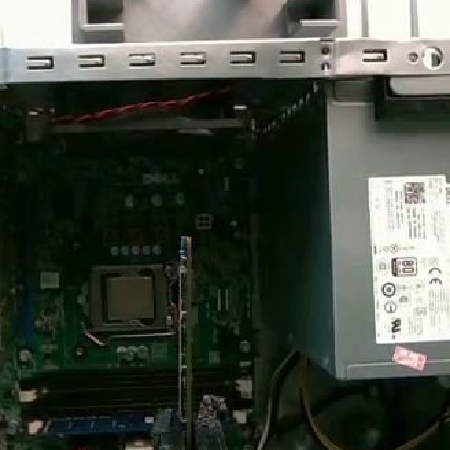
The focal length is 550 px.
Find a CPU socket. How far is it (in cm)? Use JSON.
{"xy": [128, 294], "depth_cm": 38.3}
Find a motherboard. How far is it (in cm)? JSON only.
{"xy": [45, 264], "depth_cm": 38.7}
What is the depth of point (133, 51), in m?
0.234
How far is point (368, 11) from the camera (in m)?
0.412
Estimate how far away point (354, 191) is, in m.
0.252
